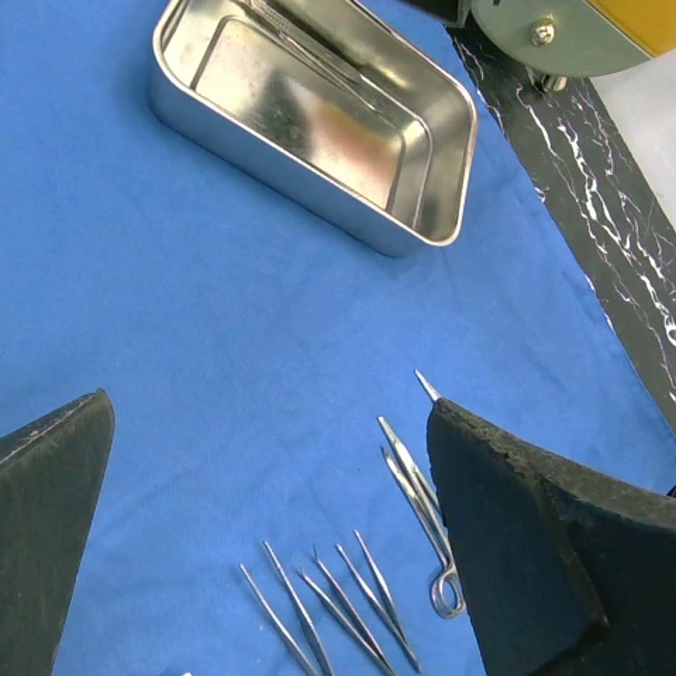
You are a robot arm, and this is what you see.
In this wrist-cam shot, is the blue cloth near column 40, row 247 on the left or the right side of the fingers? left
